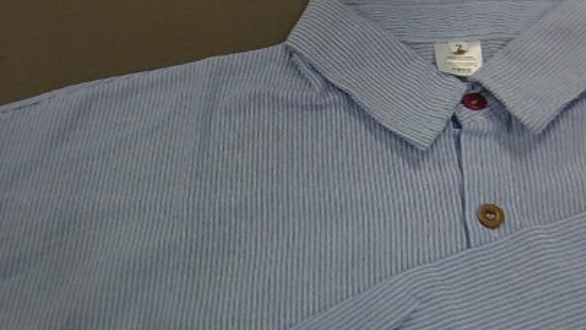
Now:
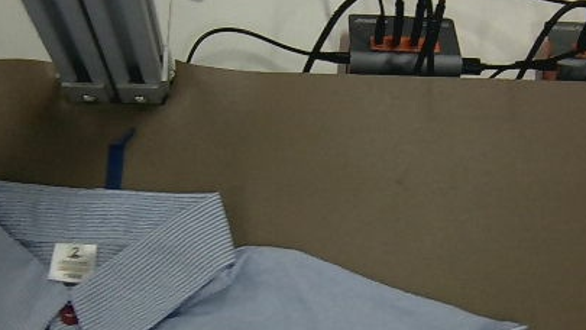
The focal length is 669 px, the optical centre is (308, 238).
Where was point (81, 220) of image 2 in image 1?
[453, 23]
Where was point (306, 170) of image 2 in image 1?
out of view
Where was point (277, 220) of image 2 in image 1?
out of view
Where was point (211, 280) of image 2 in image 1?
out of view
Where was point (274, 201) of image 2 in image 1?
out of view
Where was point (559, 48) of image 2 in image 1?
out of view
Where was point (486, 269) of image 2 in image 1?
out of view
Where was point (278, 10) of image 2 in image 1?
out of view
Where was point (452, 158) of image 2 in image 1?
out of view
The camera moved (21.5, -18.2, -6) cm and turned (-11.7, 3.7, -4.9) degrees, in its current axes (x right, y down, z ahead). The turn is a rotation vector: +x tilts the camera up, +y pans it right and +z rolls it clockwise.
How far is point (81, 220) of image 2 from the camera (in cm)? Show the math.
Match in image 1: (453, 23)
Lens distortion: small
Without the rotation = (453, 23) rotated by (11.7, -3.7, 4.9) degrees = (445, -123)
Shift in x = 445 − 81 = 364 px
Pixels from centre = 445 − 308 = 137 px
Depth = (focal length × move right − pixels from centre × move ahead) / shift = (669 × 21.5 − 137 × (-6)) / 364 = (14383.5 − (-822)) / 364 = 15205.5 / 364 = 41.8 cm
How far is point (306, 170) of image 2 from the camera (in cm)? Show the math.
Match in image 1: out of view, so can't triangulate
Depth ≈ 43.8 cm
